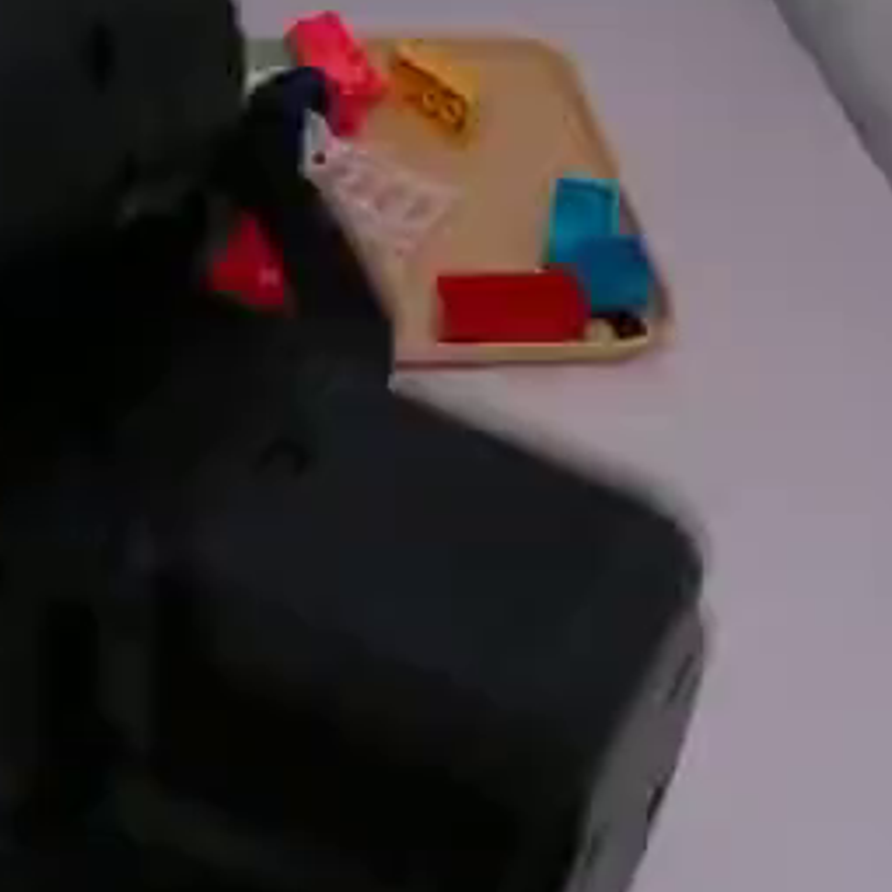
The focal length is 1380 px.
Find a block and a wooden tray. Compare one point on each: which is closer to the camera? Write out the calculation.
Block: at (473, 306), depth ≈ 60.8 cm
Wooden tray: at (536, 131), depth ≈ 73.7 cm
Comparison: 60.8 < 73.7
Answer: block
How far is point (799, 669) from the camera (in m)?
0.506
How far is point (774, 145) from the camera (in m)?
0.751
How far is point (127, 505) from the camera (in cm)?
15.1
